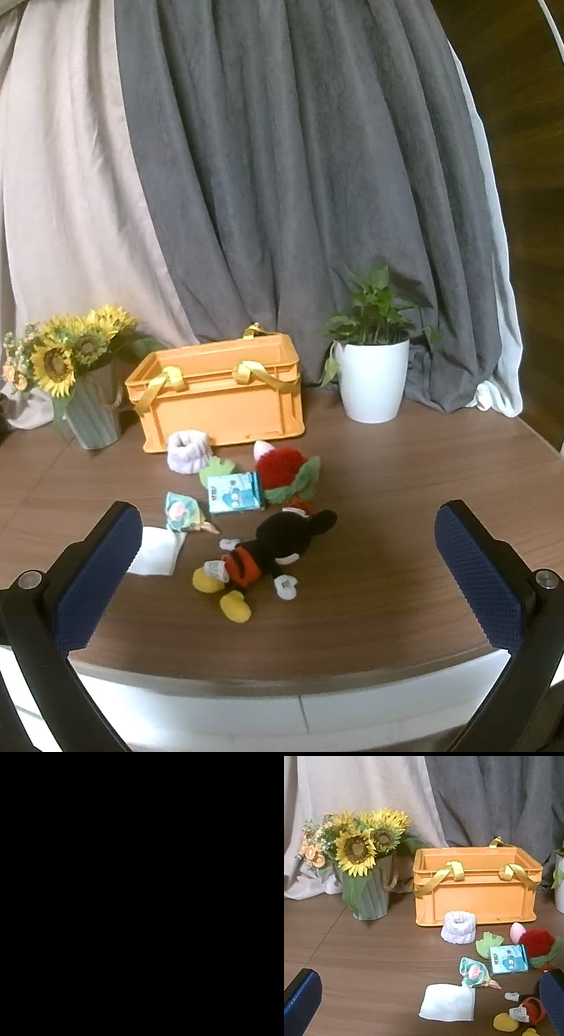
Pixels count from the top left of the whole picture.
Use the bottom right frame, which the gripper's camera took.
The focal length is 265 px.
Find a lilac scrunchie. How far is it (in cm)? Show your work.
Location: (458, 928)
Opposite edges: (442, 926), (476, 928)
Size in the image = √((476 - 442)² + (928 - 926)²) = 34 px
Actual size ≈ 6.9 cm
Depth = focal length · actual size / size in the image = 265 · 6.9 / 34 = 53.8 cm
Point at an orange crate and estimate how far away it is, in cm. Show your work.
Location: (477, 899)
Opposite edges: (411, 884), (540, 880)
Size in the image = √((540 - 411)² + (884 - 880)²) = 129 px
Actual size ≈ 28.9 cm
Depth = focal length · actual size / size in the image = 265 · 28.9 / 129 = 59.4 cm
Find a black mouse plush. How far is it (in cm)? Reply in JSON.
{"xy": [528, 1011], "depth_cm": 33.0}
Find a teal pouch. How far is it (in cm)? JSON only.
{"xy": [507, 958], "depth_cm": 44.6}
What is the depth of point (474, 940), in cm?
55.7
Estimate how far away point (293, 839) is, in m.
0.746
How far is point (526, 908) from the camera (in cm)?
59.6
